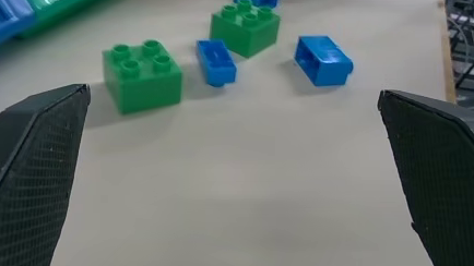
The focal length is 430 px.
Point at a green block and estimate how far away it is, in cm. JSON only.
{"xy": [143, 77], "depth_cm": 20.2}
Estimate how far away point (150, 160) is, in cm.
18.1
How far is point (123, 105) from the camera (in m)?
0.20
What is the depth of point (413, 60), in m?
0.27
